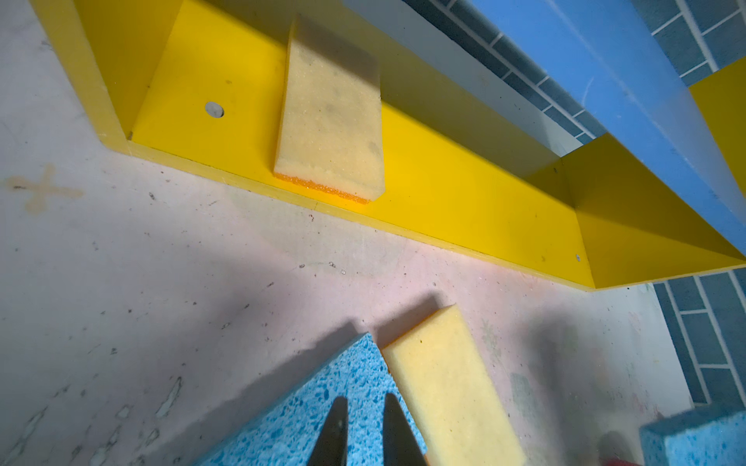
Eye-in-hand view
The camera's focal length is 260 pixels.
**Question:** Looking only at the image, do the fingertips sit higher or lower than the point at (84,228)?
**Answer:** In the image, the fingertips appear lower than the point at (84,228).

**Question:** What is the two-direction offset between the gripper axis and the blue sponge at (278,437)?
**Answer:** The alignment correction needed for the blue sponge at (278,437) in gripper coordinates is 3.9 cm to the left and 4.0 cm down.

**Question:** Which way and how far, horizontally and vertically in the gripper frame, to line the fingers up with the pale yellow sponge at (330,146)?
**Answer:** The gripper should go 1.8 cm to the left and 7.1 cm up.

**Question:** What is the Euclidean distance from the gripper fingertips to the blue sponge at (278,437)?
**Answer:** I'd put it at 5.8 cm.

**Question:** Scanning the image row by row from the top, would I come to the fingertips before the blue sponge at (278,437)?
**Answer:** Yes.

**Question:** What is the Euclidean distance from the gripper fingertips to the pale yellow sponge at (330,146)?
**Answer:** I'd put it at 13.3 cm.

